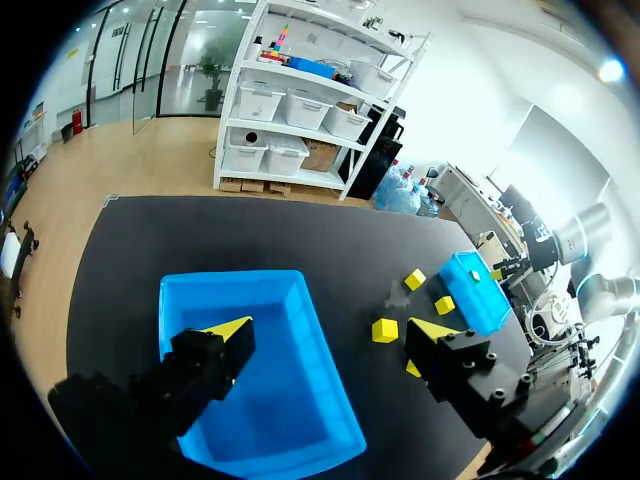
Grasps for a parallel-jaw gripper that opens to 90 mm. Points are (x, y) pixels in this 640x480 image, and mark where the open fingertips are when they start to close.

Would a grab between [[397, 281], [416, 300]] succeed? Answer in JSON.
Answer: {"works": false, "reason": "misses"}

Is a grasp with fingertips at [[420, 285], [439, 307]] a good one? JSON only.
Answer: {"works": false, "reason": "finger_hits_object"}

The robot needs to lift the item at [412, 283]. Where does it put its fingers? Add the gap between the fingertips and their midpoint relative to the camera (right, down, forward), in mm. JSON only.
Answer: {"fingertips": [[404, 272], [421, 289]], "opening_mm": 56, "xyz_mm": [181, 80, 427]}

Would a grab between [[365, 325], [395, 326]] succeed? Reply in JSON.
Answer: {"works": true}

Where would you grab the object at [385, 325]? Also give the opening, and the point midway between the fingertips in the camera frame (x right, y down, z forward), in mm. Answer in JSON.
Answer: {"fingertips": [[374, 350], [385, 315]], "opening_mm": 72, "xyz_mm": [82, 142, 312]}

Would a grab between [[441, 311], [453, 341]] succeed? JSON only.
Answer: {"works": false, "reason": "finger_hits_object"}

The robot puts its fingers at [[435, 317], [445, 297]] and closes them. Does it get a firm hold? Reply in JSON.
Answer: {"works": true}

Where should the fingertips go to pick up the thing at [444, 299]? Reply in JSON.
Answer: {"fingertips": [[437, 293], [449, 322]]}

